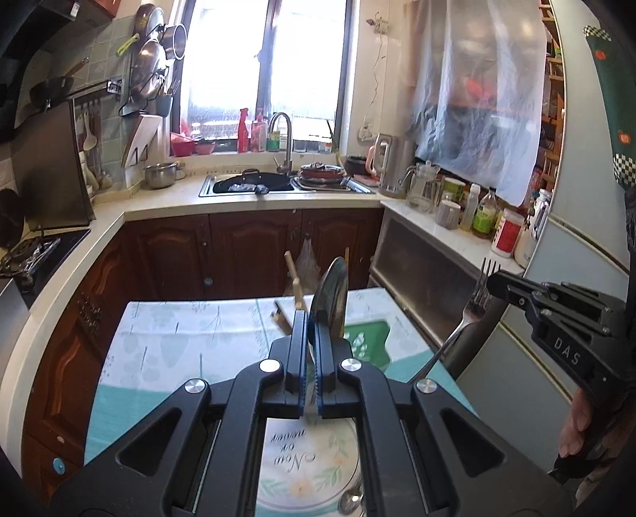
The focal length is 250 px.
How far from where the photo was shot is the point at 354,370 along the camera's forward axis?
3.00 inches

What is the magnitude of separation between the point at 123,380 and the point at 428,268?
1.164m

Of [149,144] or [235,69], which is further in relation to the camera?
[235,69]

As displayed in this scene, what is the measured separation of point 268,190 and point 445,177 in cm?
95.1

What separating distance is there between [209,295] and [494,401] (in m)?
1.427

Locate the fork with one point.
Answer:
[475, 302]

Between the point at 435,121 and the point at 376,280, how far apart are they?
1.140m

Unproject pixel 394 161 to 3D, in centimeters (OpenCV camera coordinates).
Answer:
(49.6, -52.7, 134.0)

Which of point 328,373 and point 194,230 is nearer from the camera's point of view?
point 328,373

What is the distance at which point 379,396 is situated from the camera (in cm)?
6.3

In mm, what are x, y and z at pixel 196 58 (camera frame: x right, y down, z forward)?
(-857, -1436, 1267)

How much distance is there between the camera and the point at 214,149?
1587mm

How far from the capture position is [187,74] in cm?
127.9

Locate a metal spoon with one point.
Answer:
[332, 294]

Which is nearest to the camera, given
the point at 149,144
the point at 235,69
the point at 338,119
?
the point at 149,144

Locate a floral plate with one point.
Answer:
[306,469]

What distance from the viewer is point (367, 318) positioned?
597mm

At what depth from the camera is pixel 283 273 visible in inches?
51.21

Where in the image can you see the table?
(179, 342)

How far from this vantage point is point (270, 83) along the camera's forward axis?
1.540m

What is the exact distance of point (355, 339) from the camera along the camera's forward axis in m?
0.393
